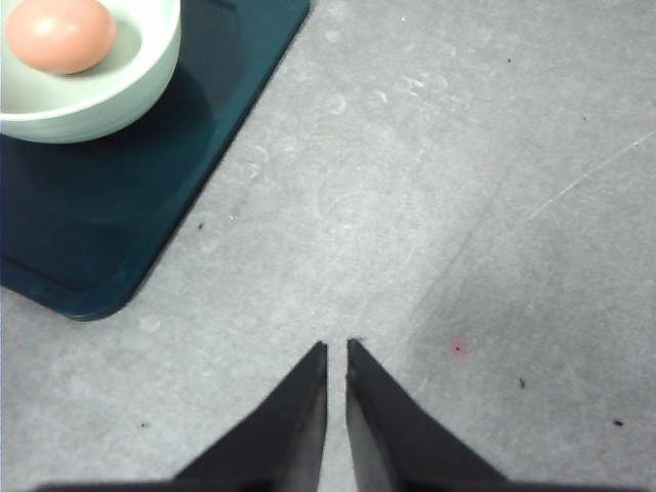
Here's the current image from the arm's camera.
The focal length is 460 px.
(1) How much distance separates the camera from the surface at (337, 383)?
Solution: Roughly 23.9 cm from the viewpoint.
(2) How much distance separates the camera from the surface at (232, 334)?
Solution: Roughly 24.4 cm from the viewpoint.
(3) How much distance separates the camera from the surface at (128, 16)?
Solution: Roughly 28.8 cm from the viewpoint.
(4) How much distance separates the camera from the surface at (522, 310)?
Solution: Roughly 26.2 cm from the viewpoint.
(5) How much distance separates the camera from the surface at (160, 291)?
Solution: Roughly 24.9 cm from the viewpoint.
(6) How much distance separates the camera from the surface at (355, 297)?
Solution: Roughly 25.6 cm from the viewpoint.
